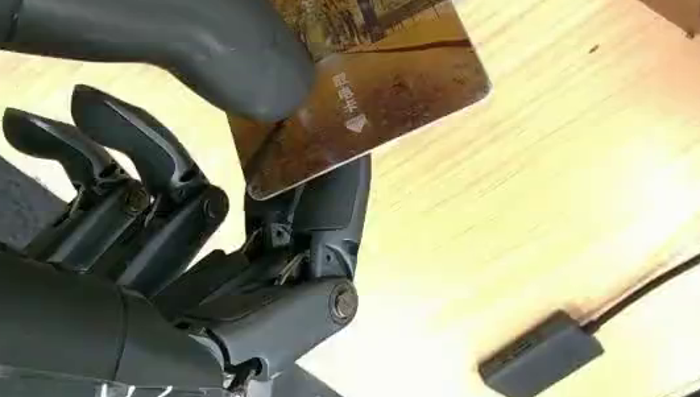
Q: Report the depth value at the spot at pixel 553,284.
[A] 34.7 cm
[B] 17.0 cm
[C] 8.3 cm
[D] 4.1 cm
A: [A] 34.7 cm
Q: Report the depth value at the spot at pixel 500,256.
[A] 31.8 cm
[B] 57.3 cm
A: [A] 31.8 cm
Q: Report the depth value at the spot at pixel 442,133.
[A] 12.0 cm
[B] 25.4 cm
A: [B] 25.4 cm
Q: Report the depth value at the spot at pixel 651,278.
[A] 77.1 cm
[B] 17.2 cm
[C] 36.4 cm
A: [C] 36.4 cm
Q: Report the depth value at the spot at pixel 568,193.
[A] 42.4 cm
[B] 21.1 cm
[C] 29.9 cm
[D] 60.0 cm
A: [C] 29.9 cm
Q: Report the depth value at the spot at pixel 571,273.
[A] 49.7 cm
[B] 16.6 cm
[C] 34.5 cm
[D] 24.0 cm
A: [C] 34.5 cm
